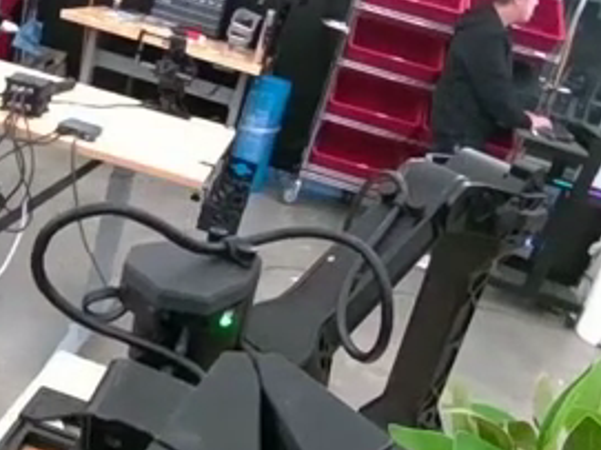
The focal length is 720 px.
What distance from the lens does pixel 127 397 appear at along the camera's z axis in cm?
30.7

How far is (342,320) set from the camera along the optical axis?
0.474 meters

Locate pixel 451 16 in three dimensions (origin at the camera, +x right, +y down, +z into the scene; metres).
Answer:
(0.854, -1.213, 4.456)

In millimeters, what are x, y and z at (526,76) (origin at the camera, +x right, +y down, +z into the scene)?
(1266, -843, 4406)

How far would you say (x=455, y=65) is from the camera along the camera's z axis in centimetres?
386.0

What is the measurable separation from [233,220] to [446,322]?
1627mm

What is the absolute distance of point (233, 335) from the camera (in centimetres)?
37.6

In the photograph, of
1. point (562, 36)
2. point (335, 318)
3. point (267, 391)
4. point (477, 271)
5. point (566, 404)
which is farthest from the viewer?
point (562, 36)

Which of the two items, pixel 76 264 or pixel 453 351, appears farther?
pixel 76 264

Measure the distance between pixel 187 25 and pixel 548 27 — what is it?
216.6 cm

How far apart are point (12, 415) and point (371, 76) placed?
4032 millimetres

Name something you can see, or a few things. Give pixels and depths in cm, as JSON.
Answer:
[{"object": "person", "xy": [484, 65], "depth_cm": 380.7}]

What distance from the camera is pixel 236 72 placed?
14.233 feet

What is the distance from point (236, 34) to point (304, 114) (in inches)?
26.53

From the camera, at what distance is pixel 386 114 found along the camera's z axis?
4.568 meters

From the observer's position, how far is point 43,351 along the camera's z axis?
2.310 meters

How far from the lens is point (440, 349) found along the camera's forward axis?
0.638 metres

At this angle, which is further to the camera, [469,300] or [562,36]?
[562,36]
